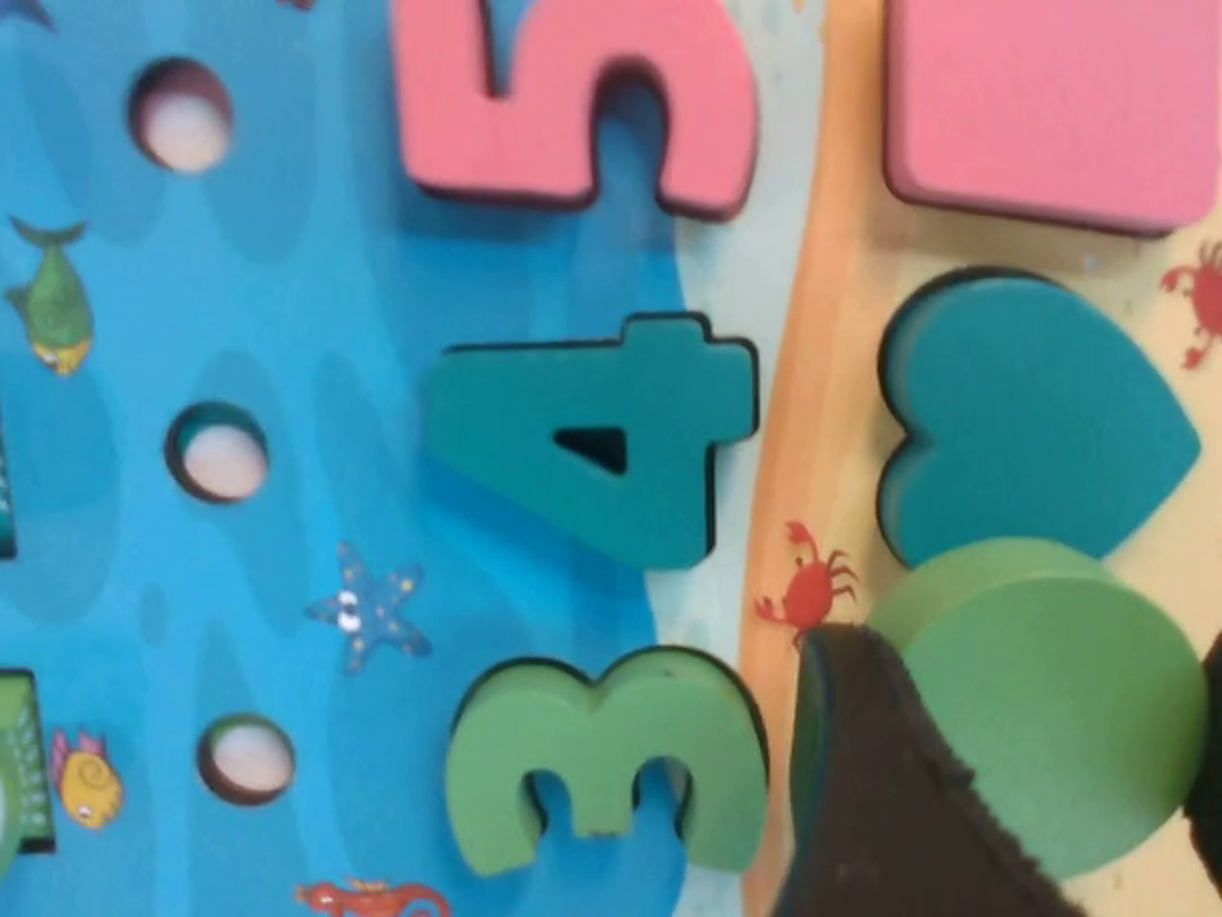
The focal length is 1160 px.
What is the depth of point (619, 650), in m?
0.141
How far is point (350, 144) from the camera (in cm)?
13.2
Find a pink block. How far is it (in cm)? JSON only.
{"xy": [1045, 109], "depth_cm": 12.3}
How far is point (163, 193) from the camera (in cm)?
13.4
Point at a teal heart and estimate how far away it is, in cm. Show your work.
Location: (1045, 428)
Opposite edges: (898, 418), (1186, 418)
Size in the image = 1186 − 898 = 288 px
Actual size ≈ 3.1 cm
Distance = focal length × actual size ÷ size in the image = 1160 × 3.1 ÷ 288 = 12.5 cm
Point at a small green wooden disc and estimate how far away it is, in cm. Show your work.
Location: (1062, 686)
Opposite edges: (971, 544), (1156, 828)
Size in the image = √((1156 − 971)² + (828 − 544)²) = 339 px
Actual size ≈ 3.4 cm
Distance = focal length × actual size ÷ size in the image = 1160 × 3.4 ÷ 339 = 11.6 cm
